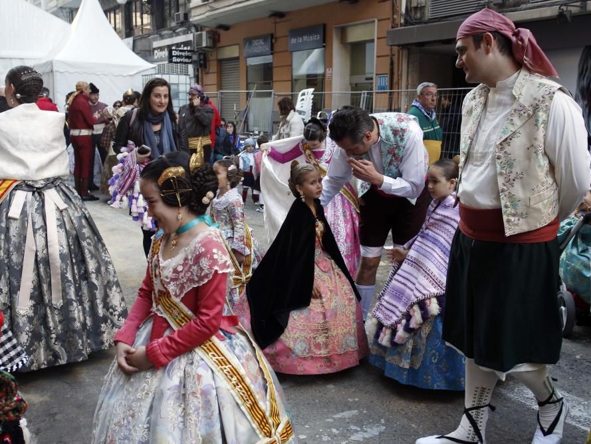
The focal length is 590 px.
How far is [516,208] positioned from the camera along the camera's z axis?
2.51 meters

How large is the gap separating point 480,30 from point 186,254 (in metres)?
1.53

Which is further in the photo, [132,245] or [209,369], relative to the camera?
[132,245]

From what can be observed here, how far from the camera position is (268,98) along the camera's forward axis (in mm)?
14268

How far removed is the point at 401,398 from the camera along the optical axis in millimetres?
3492

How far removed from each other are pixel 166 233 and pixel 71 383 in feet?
5.78

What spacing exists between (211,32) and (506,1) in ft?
38.7

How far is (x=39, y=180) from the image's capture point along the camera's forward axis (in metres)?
3.73

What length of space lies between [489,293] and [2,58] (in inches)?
603

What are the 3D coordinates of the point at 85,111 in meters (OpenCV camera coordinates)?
(-3.71, -1.95, 10.43)

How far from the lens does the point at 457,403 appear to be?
3.43 m

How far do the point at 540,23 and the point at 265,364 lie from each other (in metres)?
10.2

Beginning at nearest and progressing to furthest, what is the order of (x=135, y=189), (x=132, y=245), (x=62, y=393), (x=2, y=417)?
(x=2, y=417) < (x=62, y=393) < (x=135, y=189) < (x=132, y=245)

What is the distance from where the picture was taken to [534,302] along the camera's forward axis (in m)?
2.58

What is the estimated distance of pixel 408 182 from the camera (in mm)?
3779

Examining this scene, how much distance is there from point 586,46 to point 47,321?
979 cm

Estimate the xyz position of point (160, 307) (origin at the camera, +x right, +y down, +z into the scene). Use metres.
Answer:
(-0.56, 0.35, 2.45)

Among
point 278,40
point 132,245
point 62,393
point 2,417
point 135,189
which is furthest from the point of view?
point 278,40

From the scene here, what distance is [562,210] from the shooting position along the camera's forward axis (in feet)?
8.72

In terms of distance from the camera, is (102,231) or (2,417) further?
(102,231)

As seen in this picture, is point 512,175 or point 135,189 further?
point 135,189

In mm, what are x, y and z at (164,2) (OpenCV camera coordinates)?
(-5385, -9020, 24309)

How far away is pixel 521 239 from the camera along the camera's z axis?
2564mm
